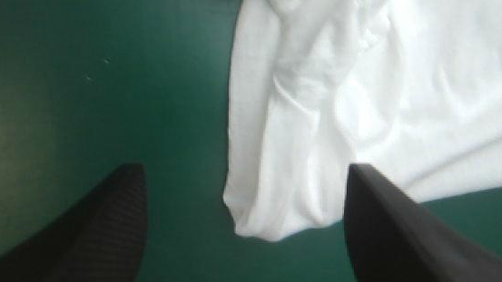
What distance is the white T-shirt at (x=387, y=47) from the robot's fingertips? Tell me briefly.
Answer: 7.0in in a straight line.
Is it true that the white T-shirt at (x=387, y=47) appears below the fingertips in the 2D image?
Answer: No.
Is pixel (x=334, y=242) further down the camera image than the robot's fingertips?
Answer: Yes.
